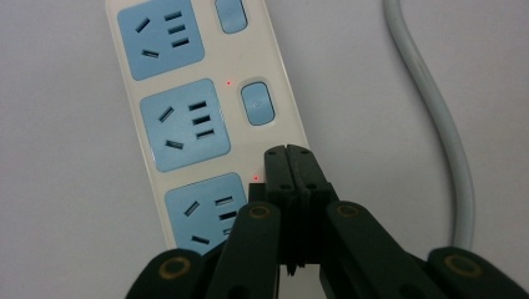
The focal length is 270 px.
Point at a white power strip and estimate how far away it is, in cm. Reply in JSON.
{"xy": [187, 112], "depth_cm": 11.8}
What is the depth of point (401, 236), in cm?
13.7
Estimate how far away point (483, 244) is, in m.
0.134
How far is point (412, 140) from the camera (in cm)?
13.9
